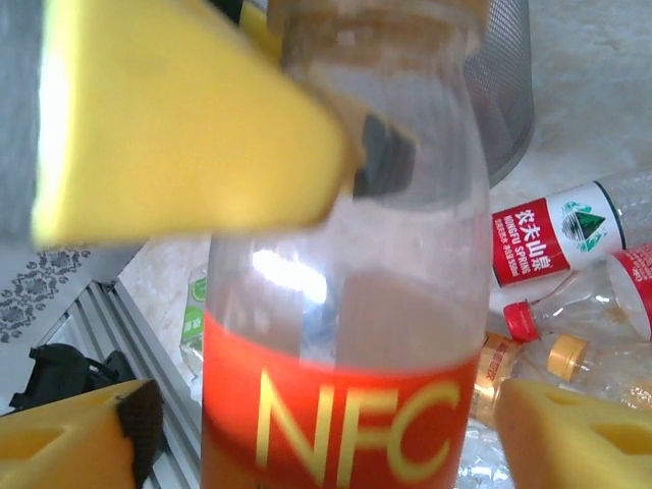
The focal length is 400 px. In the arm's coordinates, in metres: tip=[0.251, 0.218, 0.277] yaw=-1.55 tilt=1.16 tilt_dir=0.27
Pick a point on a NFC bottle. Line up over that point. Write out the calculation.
NFC bottle: at (346, 306)
Spot straight below the gripper: (328, 400)
Gap right in the picture ≈ 0.020 m
Gap up in the picture ≈ 0.006 m
Picture right, in the arm's axes = (cos(yaw), sin(yaw)) = (cos(-1.55), sin(-1.55)) = (0.021, -1.000)
Picture up, in the arm's axes = (-sin(yaw), cos(yaw)) = (1.000, 0.021)
Move = gap right · picture right + gap up · picture up = 0.020 · (0.021, -1.000) + 0.006 · (1.000, 0.021) = (0.006, -0.020) m
Target = tip + move = (0.251, 0.218) + (0.006, -0.020) = (0.257, 0.198) m
Distance to move = √(0.006² + (-0.020)²) = 0.021 m
Already lined up (within 0.02 m)? 0.021 ≥ 0.02, so no
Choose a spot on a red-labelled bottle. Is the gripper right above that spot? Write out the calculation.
Red-labelled bottle: at (545, 234)
Spot straight below the gripper: (328, 400)
Gap right in the picture ≈ 0.075 m
Gap up in the picture ≈ 0.160 m
Picture right, in the arm's axes = (cos(yaw), sin(yaw)) = (cos(-1.55), sin(-1.55)) = (0.021, -1.000)
Picture up, in the arm's axes = (-sin(yaw), cos(yaw)) = (1.000, 0.021)
Move = gap right · picture right + gap up · picture up = 0.075 · (0.021, -1.000) + 0.160 · (1.000, 0.021) = (0.162, -0.072) m
Target = tip + move = (0.251, 0.218) + (0.162, -0.072) = (0.413, 0.146) m
Distance to move = √(0.162² + (-0.072)²) = 0.177 m
Lined up (within 0.02 m)? 0.177 ≥ 0.02, so no
